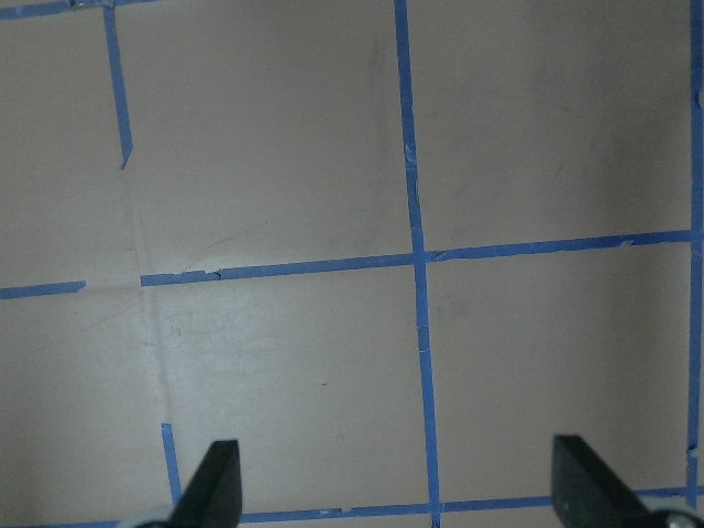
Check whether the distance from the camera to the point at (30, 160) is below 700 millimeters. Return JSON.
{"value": true}
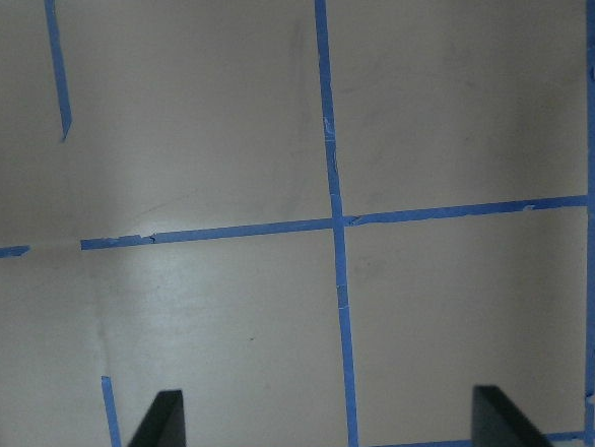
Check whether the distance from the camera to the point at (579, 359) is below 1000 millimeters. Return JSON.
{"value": true}
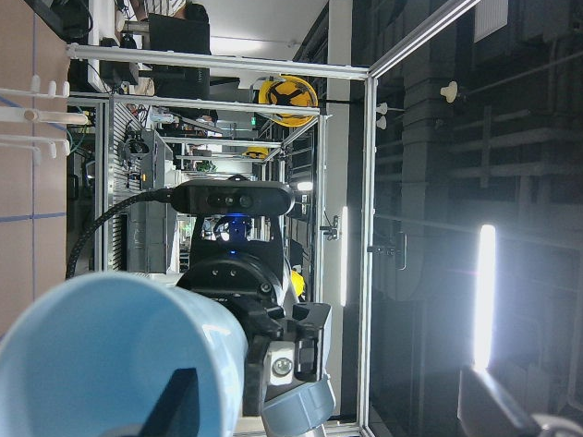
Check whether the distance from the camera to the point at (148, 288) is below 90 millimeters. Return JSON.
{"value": false}
